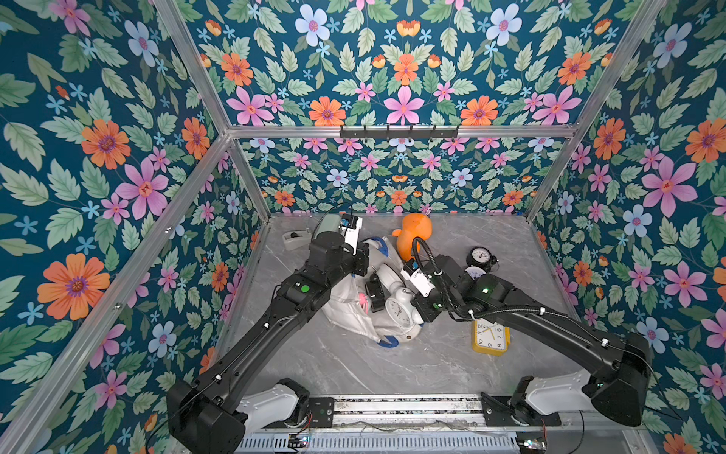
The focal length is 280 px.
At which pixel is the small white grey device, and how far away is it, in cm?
(292, 241), 109.3 cm
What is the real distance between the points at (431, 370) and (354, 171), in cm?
76.5
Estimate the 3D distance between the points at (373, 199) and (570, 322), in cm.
88.9
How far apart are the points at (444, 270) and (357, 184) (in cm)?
70.1
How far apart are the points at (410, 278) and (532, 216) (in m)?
0.853
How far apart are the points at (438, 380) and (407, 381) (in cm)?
9.1
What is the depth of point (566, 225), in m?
1.040
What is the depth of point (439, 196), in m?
1.195
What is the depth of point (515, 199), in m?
1.207
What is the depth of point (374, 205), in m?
1.236
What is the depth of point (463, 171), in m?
1.102
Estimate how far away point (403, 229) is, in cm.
111.5
